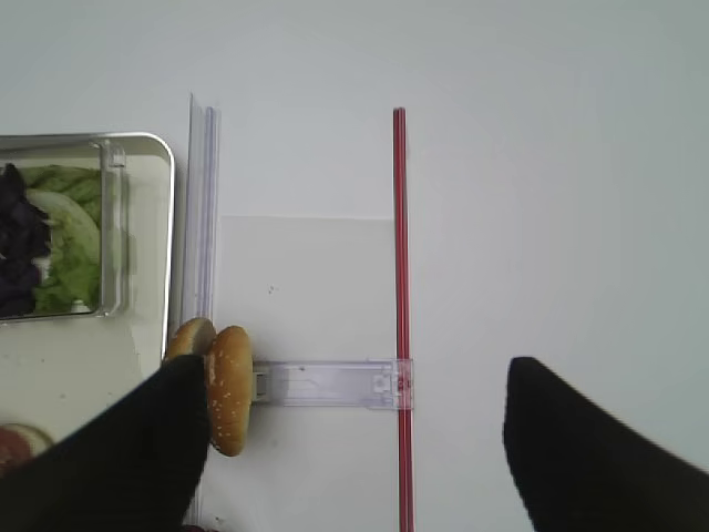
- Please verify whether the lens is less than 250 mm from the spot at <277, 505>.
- No
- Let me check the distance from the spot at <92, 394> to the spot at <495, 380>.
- ~321 mm
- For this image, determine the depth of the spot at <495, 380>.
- ~427 mm
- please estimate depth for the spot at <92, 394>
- ~436 mm
